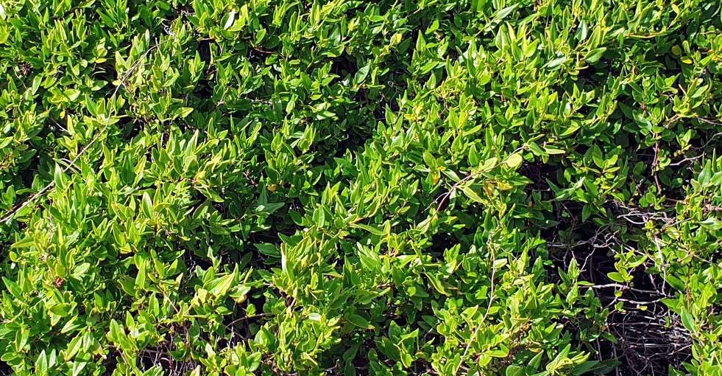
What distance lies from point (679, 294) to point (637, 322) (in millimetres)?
176

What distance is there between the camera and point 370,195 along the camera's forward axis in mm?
2052

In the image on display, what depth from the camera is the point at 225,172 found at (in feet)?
6.77

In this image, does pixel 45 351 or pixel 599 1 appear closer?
pixel 45 351

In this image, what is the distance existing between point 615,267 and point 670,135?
1.15ft

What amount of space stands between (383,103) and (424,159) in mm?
350

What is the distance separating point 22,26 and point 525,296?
4.55ft

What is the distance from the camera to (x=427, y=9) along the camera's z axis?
8.29ft

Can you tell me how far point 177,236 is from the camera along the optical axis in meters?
1.98

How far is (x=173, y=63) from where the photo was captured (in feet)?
7.47

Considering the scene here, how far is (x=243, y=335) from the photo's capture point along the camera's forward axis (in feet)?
7.06

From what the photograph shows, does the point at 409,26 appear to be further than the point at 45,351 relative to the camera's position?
Yes

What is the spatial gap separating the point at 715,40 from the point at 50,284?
1693mm

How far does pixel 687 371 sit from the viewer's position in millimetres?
2286

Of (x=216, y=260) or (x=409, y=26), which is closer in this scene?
(x=216, y=260)

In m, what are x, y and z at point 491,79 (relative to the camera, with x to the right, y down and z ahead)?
(0.31, -0.26, 2.30)

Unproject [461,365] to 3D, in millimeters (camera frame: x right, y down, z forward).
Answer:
(201, 356, 1932)

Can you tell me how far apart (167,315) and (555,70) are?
109cm

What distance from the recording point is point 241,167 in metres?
2.10

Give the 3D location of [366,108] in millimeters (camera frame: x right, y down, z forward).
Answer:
(11, -204, 2393)

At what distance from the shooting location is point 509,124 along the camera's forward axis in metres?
2.20
